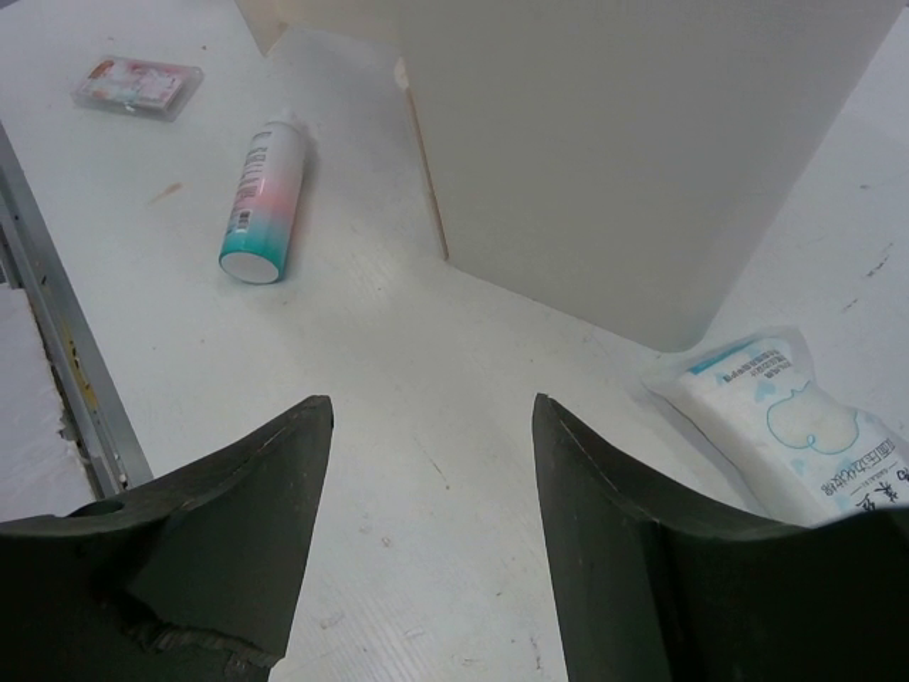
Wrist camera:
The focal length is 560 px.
Not the length, the width: how wide is the small white bottle? I need it in millimetres.
Answer: 43 mm
